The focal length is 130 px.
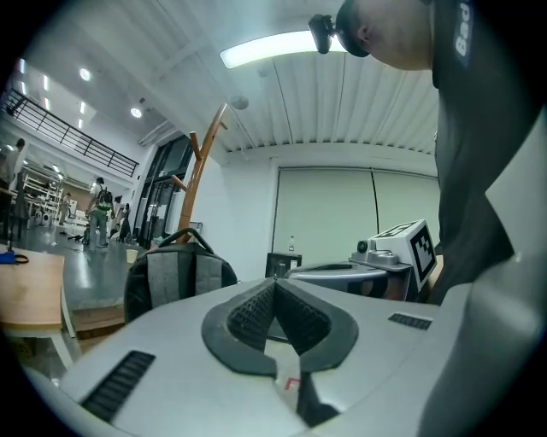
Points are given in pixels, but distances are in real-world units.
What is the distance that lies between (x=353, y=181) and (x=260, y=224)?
1837 mm

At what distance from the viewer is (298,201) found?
7.347ft

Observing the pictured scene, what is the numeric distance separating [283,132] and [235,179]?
1.224 m

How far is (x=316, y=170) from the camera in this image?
7.535 ft

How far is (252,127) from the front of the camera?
6.090 ft

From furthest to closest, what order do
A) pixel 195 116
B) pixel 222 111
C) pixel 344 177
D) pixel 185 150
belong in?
pixel 185 150
pixel 344 177
pixel 195 116
pixel 222 111

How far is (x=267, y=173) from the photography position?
227.9 cm

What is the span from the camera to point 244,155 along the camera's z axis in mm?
2310

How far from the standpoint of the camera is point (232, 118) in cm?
163.9

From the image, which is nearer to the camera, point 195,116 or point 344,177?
point 195,116

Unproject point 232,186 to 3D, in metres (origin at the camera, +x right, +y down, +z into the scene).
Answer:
(-0.792, -0.591, 2.357)

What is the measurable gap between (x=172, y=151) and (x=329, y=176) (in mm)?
5567

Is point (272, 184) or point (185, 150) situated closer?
point (272, 184)

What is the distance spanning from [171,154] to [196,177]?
5608 millimetres

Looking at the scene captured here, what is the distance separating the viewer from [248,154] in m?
2.372

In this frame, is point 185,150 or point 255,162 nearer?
point 255,162

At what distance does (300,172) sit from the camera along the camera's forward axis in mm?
2357

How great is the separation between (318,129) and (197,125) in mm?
1928

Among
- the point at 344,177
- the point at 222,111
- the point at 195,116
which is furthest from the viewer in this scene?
the point at 344,177

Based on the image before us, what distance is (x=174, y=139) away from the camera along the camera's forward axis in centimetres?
394.5

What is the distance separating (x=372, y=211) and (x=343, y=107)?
1.679 metres

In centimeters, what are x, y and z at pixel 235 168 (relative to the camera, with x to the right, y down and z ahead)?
(-78.4, -98.6, 244.3)

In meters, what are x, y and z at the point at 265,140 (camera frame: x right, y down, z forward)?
(-0.167, -1.418, 2.157)
